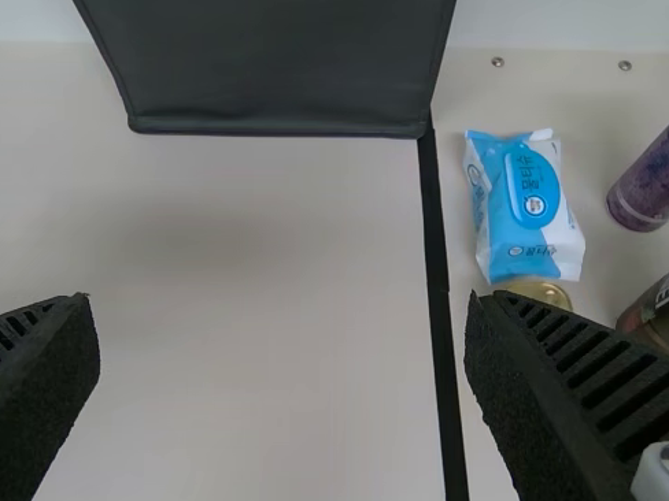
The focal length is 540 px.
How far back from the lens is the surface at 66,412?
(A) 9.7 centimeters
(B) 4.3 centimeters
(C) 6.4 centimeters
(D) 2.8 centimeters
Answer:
A
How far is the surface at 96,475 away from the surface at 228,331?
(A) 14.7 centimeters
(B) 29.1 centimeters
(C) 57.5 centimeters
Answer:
A
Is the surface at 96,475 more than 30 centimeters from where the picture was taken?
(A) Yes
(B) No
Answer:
A
